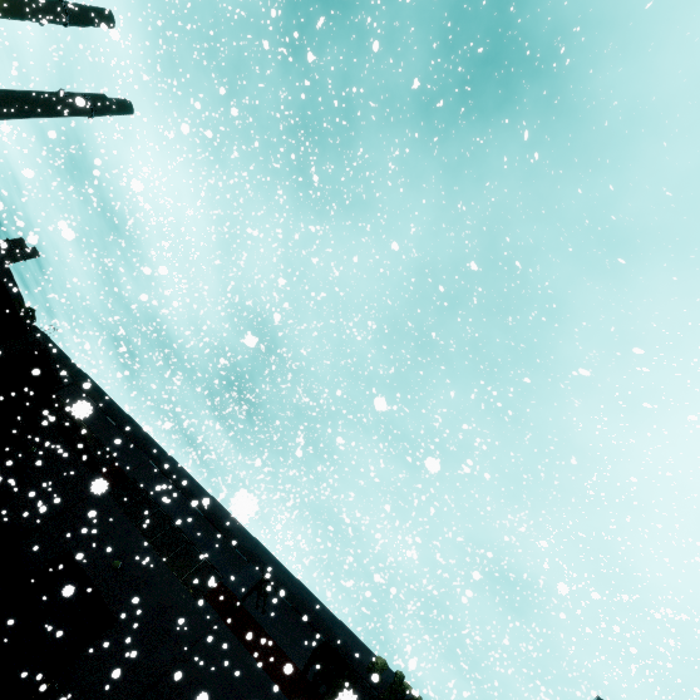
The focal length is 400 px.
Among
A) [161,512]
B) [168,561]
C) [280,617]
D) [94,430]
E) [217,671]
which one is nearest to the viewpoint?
[217,671]

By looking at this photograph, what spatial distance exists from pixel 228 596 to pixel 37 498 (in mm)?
13123

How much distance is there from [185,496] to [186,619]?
266 inches

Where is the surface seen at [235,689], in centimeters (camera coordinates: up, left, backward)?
(-1404, 468, -1719)

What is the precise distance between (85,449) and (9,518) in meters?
5.12

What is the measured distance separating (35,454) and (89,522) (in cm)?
717

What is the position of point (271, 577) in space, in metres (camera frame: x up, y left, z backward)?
(-11.43, 3.85, -20.62)

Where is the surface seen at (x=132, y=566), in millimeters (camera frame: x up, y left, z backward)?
(-10924, 10897, -21115)

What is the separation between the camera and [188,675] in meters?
17.5

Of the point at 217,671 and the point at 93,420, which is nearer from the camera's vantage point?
the point at 217,671

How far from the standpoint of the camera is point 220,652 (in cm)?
1821

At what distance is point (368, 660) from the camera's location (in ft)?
58.7

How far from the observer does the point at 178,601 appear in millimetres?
19845

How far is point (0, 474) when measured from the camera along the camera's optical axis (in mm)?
25589

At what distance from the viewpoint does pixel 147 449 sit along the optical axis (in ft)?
88.3

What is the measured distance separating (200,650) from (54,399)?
71.5ft

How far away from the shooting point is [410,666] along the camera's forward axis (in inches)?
243

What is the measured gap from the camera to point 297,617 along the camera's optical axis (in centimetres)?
1938

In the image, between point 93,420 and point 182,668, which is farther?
point 93,420

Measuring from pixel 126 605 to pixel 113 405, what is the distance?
14.6 m

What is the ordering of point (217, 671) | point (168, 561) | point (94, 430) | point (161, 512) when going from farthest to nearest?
point (94, 430), point (161, 512), point (168, 561), point (217, 671)

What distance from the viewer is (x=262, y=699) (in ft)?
55.6
